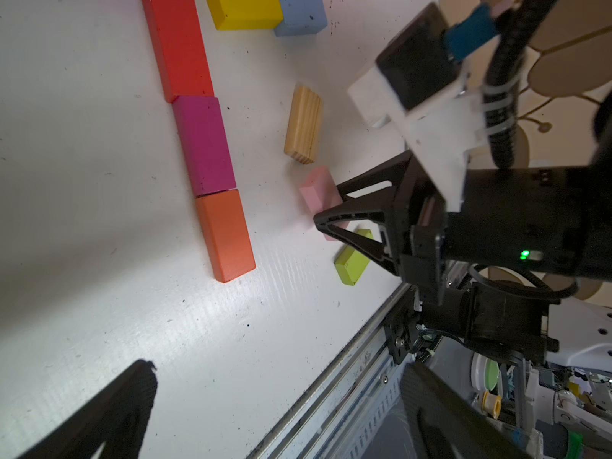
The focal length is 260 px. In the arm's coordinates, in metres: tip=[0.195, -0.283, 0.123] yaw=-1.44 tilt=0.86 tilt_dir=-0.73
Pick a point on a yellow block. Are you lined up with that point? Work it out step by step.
Yellow block: at (236, 15)
Where the gripper would land if it went straight down: (177, 313)
Error right in the picture ≈ 0.032 m
Error up in the picture ≈ 0.202 m
Picture right, in the arm's axes = (cos(yaw), sin(yaw)) = (cos(-1.44), sin(-1.44)) = (0.130, -0.991)
Picture up, in the arm's axes = (-sin(yaw), cos(yaw)) = (0.991, 0.130)
Move = error right × picture right + error up × picture up = 0.032 × (0.130, -0.991) + 0.202 × (0.991, 0.130) = (0.204, -0.005) m
Target = tip + move = (0.195, -0.283) + (0.204, -0.005) = (0.399, -0.288) m
Distance to move = √(0.204² + (-0.005)²) = 0.204 m
Lined up (within 0.02 m)? 0.204 ≥ 0.02, so no
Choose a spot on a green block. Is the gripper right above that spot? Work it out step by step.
Green block: at (351, 263)
Where the gripper would land if it went straight down: (177, 313)
Error right in the picture ≈ 0.174 m
Error up in the picture ≈ 0.022 m
Picture right, in the arm's axes = (cos(yaw), sin(yaw)) = (cos(-1.44), sin(-1.44)) = (0.130, -0.991)
Picture up, in the arm's axes = (-sin(yaw), cos(yaw)) = (0.991, 0.130)
Move = error right × picture right + error up × picture up = 0.174 × (0.130, -0.991) + 0.022 × (0.991, 0.130) = (0.044, -0.170) m
Target = tip + move = (0.195, -0.283) + (0.044, -0.170) = (0.239, -0.453) m
Distance to move = √(0.044² + (-0.170)²) = 0.176 m
Lined up (within 0.02 m)? 0.176 ≥ 0.02, so no
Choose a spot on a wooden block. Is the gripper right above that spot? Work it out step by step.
Wooden block: at (221, 215)
Where the gripper would land if it went straight down: (177, 313)
Error right in the picture ≈ 0.023 m
Error up in the picture ≈ 0.062 m
Picture right, in the arm's axes = (cos(yaw), sin(yaw)) = (cos(-1.44), sin(-1.44)) = (0.130, -0.991)
Picture up, in the arm's axes = (-sin(yaw), cos(yaw)) = (0.991, 0.130)
Move = error right × picture right + error up × picture up = 0.023 × (0.130, -0.991) + 0.062 × (0.991, 0.130) = (0.064, -0.015) m
Target = tip + move = (0.195, -0.283) + (0.064, -0.015) = (0.259, -0.298) m
Distance to move = √(0.064² + (-0.015)²) = 0.066 m
Lined up (within 0.02 m)? 0.066 ≥ 0.02, so no
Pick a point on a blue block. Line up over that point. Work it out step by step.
Blue block: at (305, 18)
Where the gripper would land if it went straight down: (177, 313)
Error right in the picture ≈ 0.100 m
Error up in the picture ≈ 0.234 m
Picture right, in the arm's axes = (cos(yaw), sin(yaw)) = (cos(-1.44), sin(-1.44)) = (0.130, -0.991)
Picture up, in the arm's axes = (-sin(yaw), cos(yaw)) = (0.991, 0.130)
Move = error right × picture right + error up × picture up = 0.100 × (0.130, -0.991) + 0.234 × (0.991, 0.130) = (0.245, -0.069) m
Target = tip + move = (0.195, -0.283) + (0.245, -0.069) = (0.440, -0.352) m
Distance to move = √(0.245² + (-0.069)²) = 0.255 m
Lined up before moving (within 0.02 m)? 0.255 ≥ 0.02, so no
